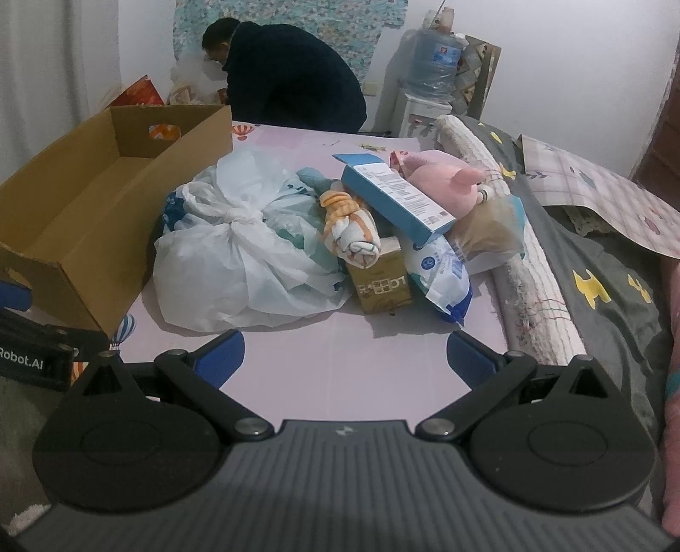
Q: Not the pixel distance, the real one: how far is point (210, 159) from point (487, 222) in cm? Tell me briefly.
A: My estimate is 43.6 centimetres.
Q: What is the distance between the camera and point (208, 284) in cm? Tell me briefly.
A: About 26.0 centimetres from the camera.
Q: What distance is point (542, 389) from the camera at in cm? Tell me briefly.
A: About 8.0 centimetres from the camera.
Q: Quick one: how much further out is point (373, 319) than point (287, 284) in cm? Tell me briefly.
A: By about 5.3 centimetres.
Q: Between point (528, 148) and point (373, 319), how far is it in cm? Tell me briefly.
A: I get 69.0 centimetres.
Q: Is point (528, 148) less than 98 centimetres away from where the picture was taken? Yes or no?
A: Yes
